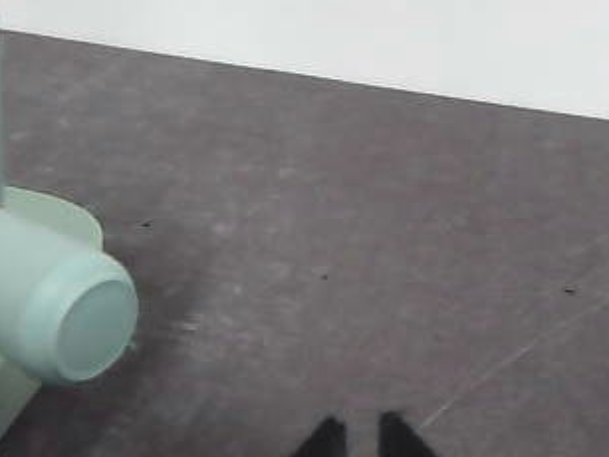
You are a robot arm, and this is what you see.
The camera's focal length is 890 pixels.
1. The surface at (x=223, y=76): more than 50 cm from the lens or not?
Yes.
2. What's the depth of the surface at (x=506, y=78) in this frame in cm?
Approximately 72.0 cm.
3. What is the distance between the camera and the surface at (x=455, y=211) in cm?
Approximately 53.7 cm.
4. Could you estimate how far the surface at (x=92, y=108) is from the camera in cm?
Approximately 63.6 cm.
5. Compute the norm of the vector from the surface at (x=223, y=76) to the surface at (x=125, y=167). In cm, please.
Approximately 20.1 cm.
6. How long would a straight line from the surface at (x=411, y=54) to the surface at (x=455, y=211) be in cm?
Approximately 23.1 cm.
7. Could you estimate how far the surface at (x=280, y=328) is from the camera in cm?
Approximately 40.9 cm.
